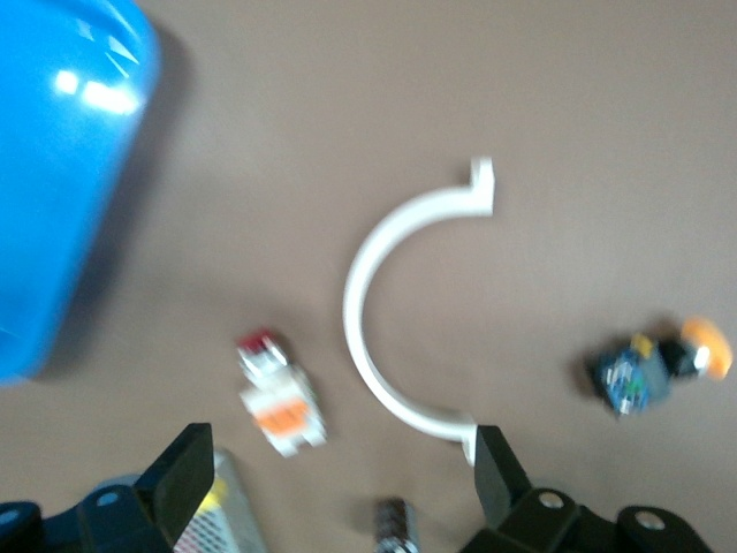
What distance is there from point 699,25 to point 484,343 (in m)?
0.243

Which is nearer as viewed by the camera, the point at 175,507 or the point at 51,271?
the point at 175,507

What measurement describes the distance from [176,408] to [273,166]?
0.183 meters

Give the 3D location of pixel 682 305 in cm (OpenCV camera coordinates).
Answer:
(21.1, 1.7, 30.0)

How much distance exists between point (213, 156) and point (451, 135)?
6.20 inches

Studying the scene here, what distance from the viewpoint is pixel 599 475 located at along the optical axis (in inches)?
12.43

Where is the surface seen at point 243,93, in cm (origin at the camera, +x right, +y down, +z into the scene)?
(-8.4, -12.2, 28.9)

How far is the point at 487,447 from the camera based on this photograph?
0.439 feet

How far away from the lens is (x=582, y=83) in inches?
11.24

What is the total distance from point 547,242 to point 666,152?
0.095 metres

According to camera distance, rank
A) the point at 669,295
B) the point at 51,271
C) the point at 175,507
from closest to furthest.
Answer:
the point at 175,507, the point at 51,271, the point at 669,295

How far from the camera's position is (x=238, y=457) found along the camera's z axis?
1.045 feet

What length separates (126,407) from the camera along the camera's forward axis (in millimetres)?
316

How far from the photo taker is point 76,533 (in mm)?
98

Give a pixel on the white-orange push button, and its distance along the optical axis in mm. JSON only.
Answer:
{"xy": [280, 411], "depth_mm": 285}

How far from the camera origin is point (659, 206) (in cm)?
29.3

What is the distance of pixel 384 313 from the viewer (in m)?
0.304

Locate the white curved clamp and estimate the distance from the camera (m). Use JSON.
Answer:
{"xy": [356, 309], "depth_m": 0.282}

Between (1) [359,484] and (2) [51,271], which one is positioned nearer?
(2) [51,271]
